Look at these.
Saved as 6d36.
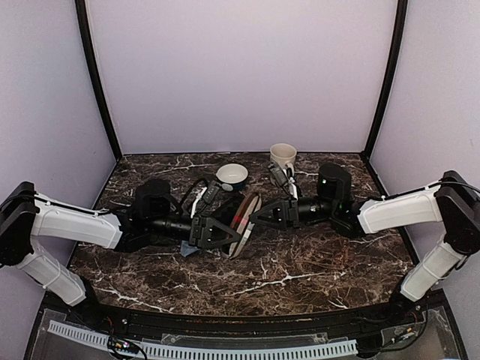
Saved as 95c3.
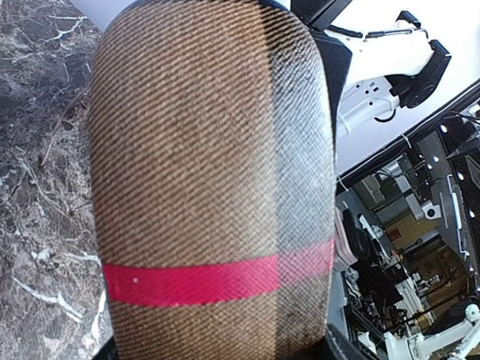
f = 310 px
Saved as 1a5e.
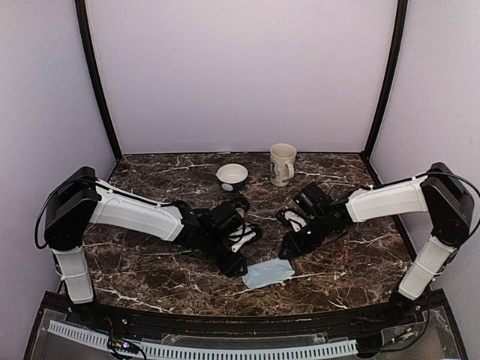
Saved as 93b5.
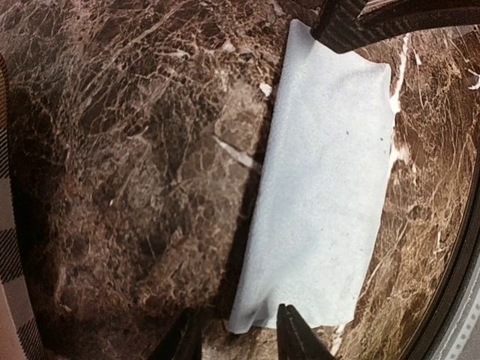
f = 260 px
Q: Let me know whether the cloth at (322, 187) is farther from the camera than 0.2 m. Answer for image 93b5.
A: nope
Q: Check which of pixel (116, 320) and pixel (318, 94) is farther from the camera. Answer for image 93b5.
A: pixel (318, 94)
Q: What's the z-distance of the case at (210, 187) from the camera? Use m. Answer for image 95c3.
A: 0.059
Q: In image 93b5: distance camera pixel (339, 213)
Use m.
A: 0.111
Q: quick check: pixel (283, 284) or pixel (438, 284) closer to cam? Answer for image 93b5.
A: pixel (283, 284)
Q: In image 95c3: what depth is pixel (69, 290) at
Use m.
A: 0.232
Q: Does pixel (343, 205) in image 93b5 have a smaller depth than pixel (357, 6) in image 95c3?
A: yep
